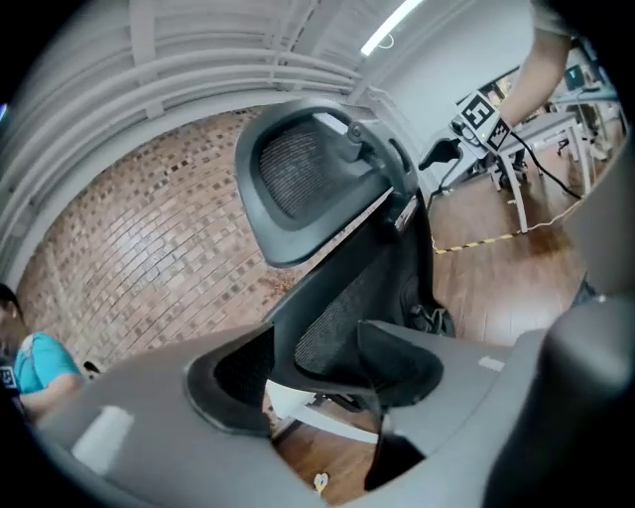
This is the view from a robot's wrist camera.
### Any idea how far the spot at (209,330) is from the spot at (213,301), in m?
Around 0.177 m.

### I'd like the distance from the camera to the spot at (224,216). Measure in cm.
Depth: 84.0 cm.

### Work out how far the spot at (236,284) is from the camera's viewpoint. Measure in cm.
I'd estimate 81.1 cm.

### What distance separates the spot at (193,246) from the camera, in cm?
Close to 72.6 cm.

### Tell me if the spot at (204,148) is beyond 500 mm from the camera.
Yes

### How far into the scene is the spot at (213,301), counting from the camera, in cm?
Close to 73.1 cm.

